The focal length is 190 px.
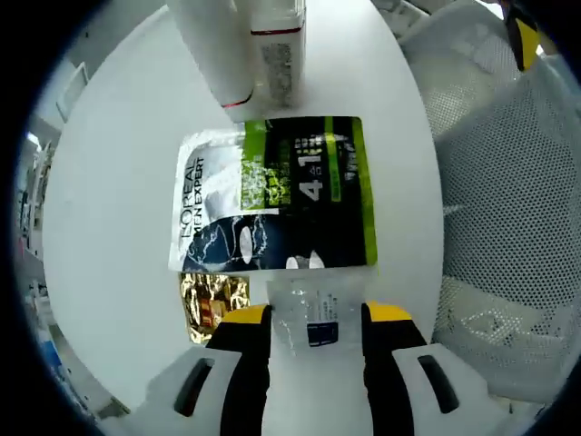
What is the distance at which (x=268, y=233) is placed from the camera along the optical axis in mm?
130

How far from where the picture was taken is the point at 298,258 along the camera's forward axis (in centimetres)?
12.9

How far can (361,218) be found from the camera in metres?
0.133

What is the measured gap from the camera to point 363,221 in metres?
0.133

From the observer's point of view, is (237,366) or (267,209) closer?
(237,366)

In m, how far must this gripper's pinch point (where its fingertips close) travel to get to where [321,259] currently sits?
0.029

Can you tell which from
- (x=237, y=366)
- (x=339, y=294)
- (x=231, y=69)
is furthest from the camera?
(x=339, y=294)

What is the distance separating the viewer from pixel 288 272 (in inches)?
5.10

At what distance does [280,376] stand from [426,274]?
148mm

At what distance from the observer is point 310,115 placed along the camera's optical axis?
0.459 ft

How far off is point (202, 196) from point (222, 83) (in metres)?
0.085

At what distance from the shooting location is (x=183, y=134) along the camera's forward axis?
13.8cm

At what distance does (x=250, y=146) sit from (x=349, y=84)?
0.112 meters

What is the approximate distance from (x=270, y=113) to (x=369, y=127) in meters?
0.082

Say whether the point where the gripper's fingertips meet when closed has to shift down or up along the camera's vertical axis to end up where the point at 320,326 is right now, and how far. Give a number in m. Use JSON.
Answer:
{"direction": "down", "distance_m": 0.025}

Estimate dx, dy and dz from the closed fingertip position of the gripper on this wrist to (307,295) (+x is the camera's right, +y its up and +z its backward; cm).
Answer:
(0.1, 0.0, -0.5)

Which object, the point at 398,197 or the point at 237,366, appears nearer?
the point at 237,366

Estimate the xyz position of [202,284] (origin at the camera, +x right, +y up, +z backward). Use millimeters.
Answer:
(-82, -47, -127)

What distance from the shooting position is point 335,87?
0.472ft

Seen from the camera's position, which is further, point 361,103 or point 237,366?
point 361,103

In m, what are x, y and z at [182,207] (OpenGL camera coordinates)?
(-0.103, 0.013, -0.131)

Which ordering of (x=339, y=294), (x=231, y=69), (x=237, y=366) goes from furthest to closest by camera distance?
(x=339, y=294), (x=231, y=69), (x=237, y=366)

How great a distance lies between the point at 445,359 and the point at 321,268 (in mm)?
98

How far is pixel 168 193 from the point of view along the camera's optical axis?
13.3 cm

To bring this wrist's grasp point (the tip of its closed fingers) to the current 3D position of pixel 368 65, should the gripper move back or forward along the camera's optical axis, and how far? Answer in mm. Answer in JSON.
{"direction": "forward", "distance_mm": 24}

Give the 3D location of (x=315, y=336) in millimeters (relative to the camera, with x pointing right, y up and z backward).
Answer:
(5, -84, -126)

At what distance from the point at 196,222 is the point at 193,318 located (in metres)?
0.080
